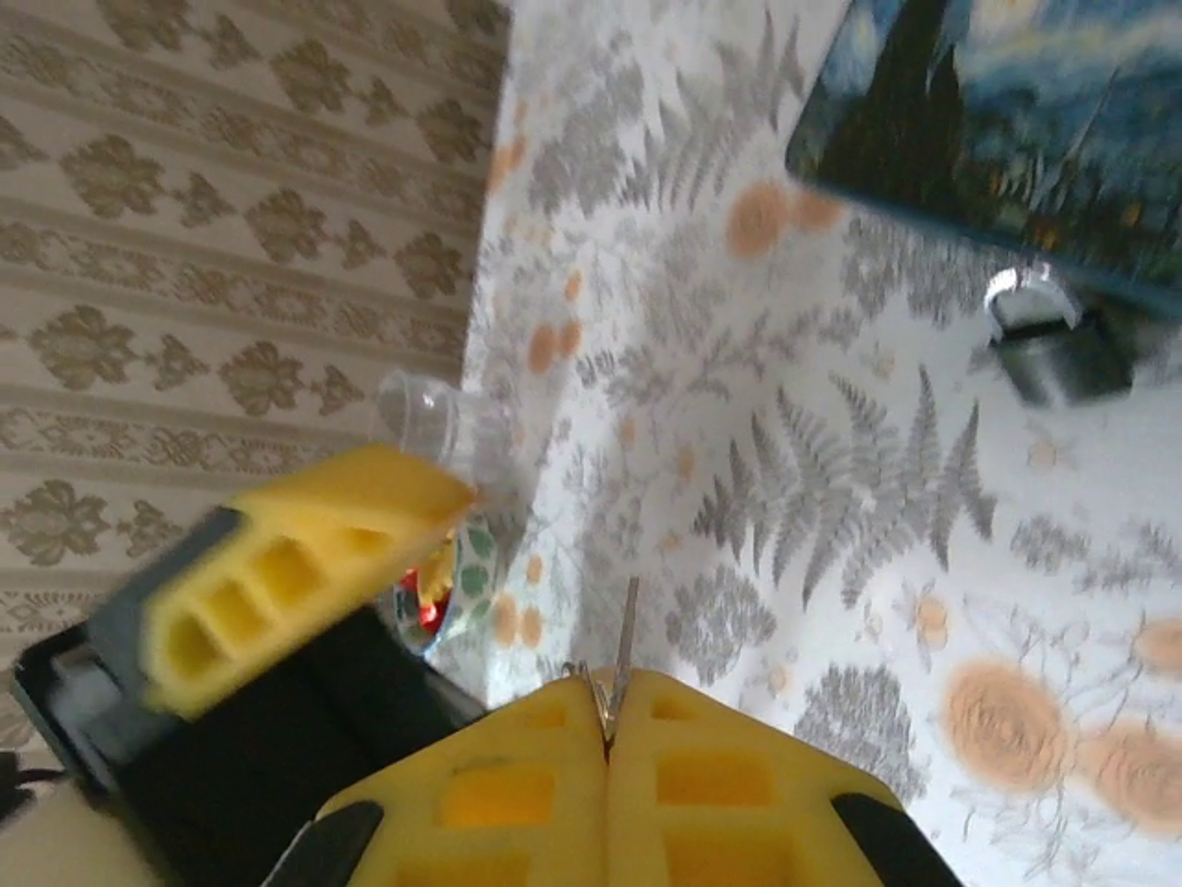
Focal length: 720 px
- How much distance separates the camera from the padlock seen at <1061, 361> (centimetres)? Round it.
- 22 cm
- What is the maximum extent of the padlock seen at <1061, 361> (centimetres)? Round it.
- 5 cm
